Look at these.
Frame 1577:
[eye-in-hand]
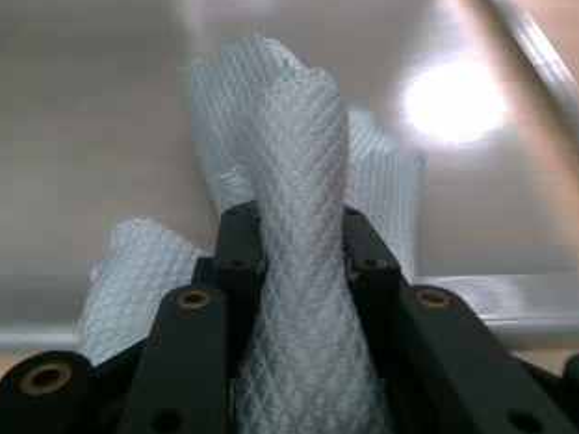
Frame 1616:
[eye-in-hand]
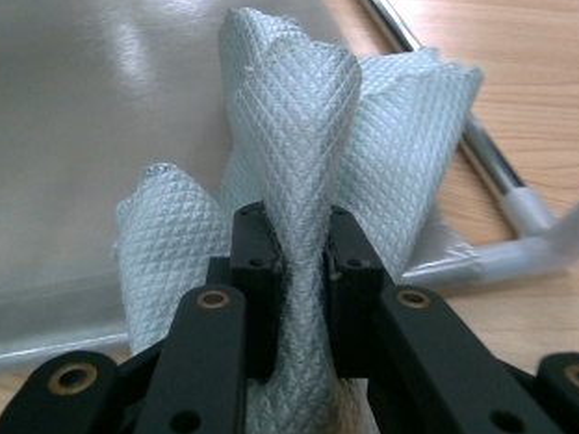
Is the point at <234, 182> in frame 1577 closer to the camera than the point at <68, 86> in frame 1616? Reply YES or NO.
YES.
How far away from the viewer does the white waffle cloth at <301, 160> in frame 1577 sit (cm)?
9.0
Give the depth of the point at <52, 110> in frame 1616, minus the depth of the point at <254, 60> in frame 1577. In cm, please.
5.5
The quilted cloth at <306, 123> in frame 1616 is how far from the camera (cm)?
9.3
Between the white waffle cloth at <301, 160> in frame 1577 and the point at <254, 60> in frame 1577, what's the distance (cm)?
4.2
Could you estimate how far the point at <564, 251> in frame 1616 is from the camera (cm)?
13.5
